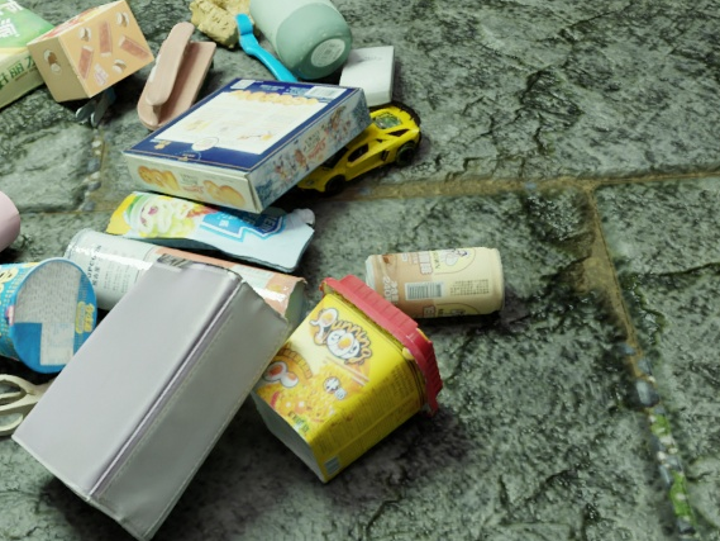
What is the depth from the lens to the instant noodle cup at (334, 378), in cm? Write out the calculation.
Edges: (407, 315), (283, 443)
Real size parallel to the image plane ≈ 14.2 cm
Size in the image = √((407 − 283)² + (443 − 315)²) = 178 px
Focal length ≈ 1160 px
Depth = focal length × real size / size in the image = 1160 × 14.2 / 178 = 92.5 cm
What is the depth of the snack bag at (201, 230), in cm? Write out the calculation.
Edges: (109, 220), (309, 242)
Real size parallel to the image plane ≈ 19.2 cm
Size in the image = √((309 − 109)² + (242 − 220)²) = 201 px
Depth = focal length × real size / size in the image = 1160 × 19.2 / 201 = 110.8 cm
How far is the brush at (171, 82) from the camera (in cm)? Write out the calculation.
Edges: (193, 25), (148, 128)
Real size parallel to the image plane ≈ 12.4 cm
Size in the image = √((193 − 148)² + (128 − 25)²) = 112 px
Depth = focal length × real size / size in the image = 1160 × 12.4 / 112 = 128.4 cm
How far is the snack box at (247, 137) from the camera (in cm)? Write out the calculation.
Edges: (123, 154), (369, 112)
Real size parallel to the image plane ≈ 25.0 cm
Size in the image = √((369 − 123)² + (154 − 112)²) = 250 px
Depth = focal length × real size / size in the image = 1160 × 25.0 / 250 = 116.0 cm
